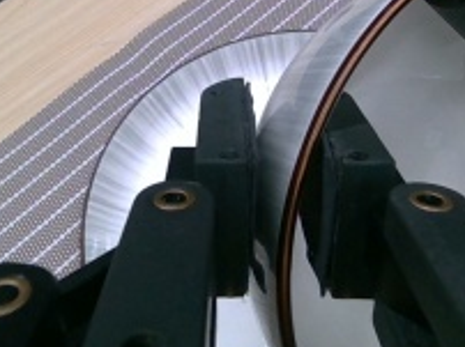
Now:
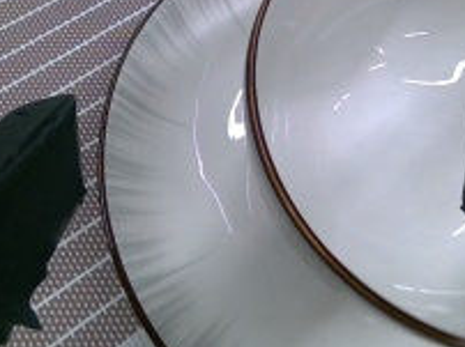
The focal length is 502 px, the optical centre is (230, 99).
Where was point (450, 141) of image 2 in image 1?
hidden
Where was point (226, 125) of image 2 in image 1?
hidden
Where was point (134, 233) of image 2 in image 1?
hidden
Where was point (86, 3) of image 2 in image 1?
[77, 136]
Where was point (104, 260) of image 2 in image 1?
hidden
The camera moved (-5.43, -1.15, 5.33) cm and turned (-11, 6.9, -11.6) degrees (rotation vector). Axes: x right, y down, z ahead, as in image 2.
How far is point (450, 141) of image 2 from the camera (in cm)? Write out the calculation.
Match in image 1: hidden, so can't triangulate
Depth by eye ~ 18.3 cm
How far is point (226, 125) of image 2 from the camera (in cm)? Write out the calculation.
Match in image 1: hidden, so can't triangulate
Depth by eye ~ 18.1 cm
